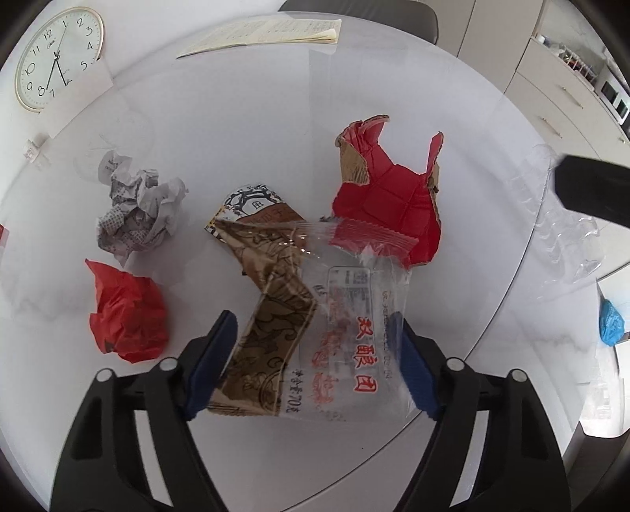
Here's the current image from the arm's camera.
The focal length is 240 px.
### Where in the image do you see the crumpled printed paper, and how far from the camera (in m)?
(136, 209), 0.115 m

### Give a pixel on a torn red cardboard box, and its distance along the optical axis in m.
(387, 205), 0.155 m

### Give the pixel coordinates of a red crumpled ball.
(128, 313)

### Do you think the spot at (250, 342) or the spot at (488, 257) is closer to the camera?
The spot at (250, 342).

